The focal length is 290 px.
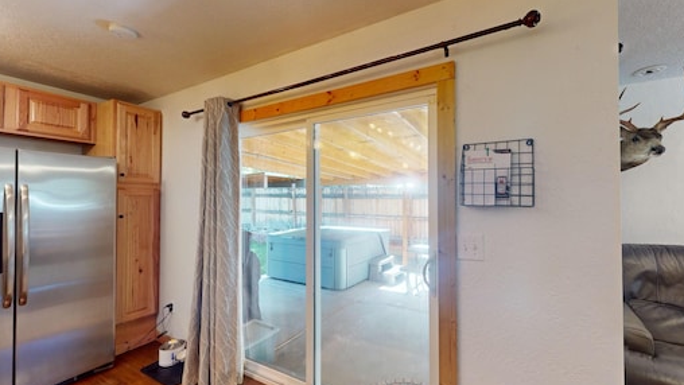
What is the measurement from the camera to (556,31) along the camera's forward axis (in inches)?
46.3

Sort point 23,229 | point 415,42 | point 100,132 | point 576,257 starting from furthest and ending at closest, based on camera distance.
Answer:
point 100,132, point 23,229, point 415,42, point 576,257

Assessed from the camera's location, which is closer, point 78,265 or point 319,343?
point 319,343

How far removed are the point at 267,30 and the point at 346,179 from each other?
105cm

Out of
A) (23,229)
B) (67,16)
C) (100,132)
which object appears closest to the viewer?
(67,16)

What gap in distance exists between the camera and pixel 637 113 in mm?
2218

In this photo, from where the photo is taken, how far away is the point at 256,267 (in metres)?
2.52

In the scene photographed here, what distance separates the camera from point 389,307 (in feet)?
6.48

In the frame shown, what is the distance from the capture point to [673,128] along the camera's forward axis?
2052 mm

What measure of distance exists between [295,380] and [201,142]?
2.11m

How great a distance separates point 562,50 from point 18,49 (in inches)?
132

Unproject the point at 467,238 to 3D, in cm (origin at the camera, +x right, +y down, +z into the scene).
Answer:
(65, 24, 139)

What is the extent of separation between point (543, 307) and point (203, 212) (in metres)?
2.26

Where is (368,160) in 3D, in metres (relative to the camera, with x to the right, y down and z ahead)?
(0.20, -0.22, 1.98)

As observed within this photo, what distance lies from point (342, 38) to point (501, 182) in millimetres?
1317

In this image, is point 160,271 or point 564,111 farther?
point 160,271

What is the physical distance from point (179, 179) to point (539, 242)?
2964 mm

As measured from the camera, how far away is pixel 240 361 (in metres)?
2.27

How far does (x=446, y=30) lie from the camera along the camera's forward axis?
1460mm

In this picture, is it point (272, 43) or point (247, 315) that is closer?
point (272, 43)

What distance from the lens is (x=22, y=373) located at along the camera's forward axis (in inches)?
88.0

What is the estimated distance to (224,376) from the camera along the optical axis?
2.17 metres

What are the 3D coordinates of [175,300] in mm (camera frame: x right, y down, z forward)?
(-1539, 1032, 2941)
